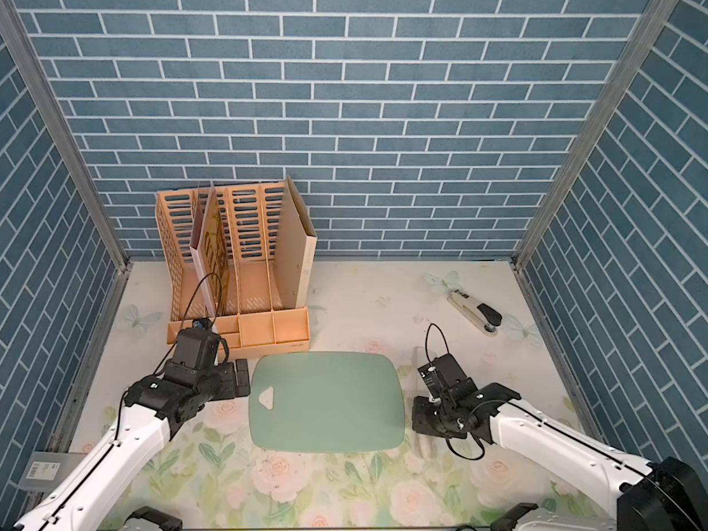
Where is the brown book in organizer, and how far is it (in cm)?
(208, 237), 89.8 cm
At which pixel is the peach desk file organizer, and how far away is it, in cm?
(241, 261), 120.6 cm
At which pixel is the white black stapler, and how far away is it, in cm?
(487, 319), 105.3 cm
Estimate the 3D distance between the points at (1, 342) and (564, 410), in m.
1.178
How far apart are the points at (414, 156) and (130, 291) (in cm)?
83.8
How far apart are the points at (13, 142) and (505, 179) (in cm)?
110.0
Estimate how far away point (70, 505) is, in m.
0.433
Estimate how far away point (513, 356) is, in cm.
104.0
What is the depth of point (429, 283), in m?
1.190
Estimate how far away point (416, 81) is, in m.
0.882
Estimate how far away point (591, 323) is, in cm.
97.8
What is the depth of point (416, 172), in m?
1.050
